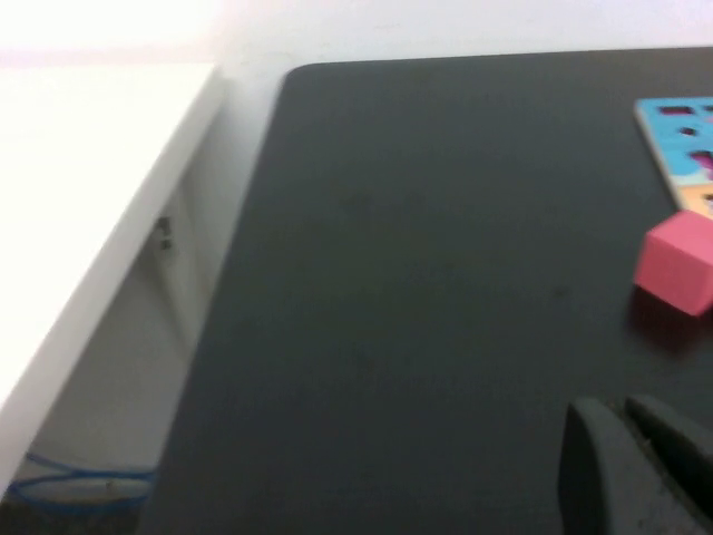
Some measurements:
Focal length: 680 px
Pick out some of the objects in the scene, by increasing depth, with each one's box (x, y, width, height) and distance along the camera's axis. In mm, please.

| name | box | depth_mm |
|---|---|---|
| red block | [634, 211, 79, 104] | 348 |
| colorful puzzle board | [635, 97, 78, 121] | 494 |
| white table | [0, 64, 223, 431] | 519 |

